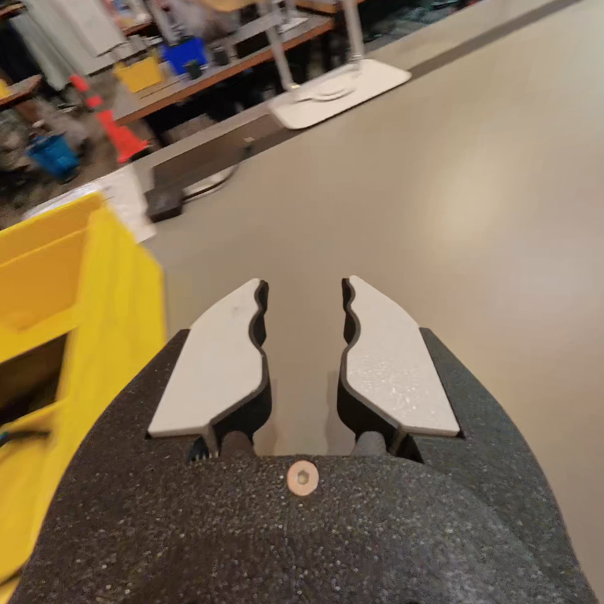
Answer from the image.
Operator: How far away does the small black box at 163,202 sit from the point where this was shot? Use inches. Just the number.
Robot: 15.7
Operator: Let me know how far beyond the bare beige table at 432,190 the spot at 41,197 sits along the viewing direction. Use inches. Just the number.
Robot: 101.0
Operator: What's the distance to the yellow bin at 60,291 from the camera position? Use inches. Just the number.
Robot: 12.4
Operator: farther from camera: the spot at 414,411 or the spot at 221,75?
Robot: spot at 221,75
